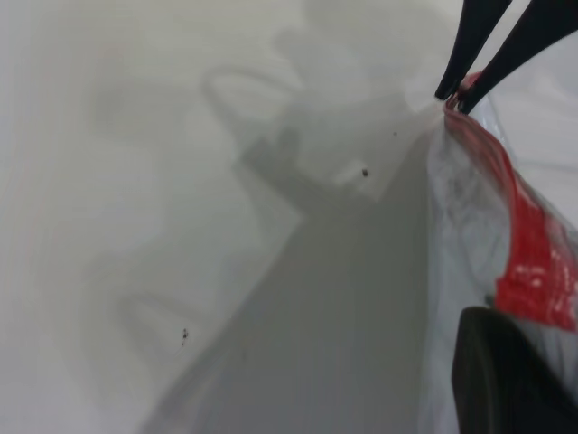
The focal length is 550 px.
- Could you work out the distance between the point at (60, 87) and the point at (237, 178)?
[A] 5cm [B] 10cm [C] 20cm [D] 3cm
- [B] 10cm
- Length of the straight line joining the point at (389, 294) and the point at (210, 302)?
[A] 2cm [B] 5cm [C] 10cm
- [C] 10cm
- The point at (9, 240) to the point at (267, 168), how far?
[A] 14cm [B] 8cm
- [A] 14cm
- Where along the depth axis is the point at (237, 178), counting from the camera?
[A] 31cm [B] 134cm [C] 64cm
- [A] 31cm
- depth from camera for the point at (119, 386)
[A] 24cm [B] 17cm
- [A] 24cm
- In this picture, how far from the camera is the point at (60, 87)?
[A] 29cm [B] 9cm [C] 16cm
- [A] 29cm
- What distance is the point at (267, 168) from the camera at?
[A] 60cm [B] 17cm [C] 32cm
- [C] 32cm
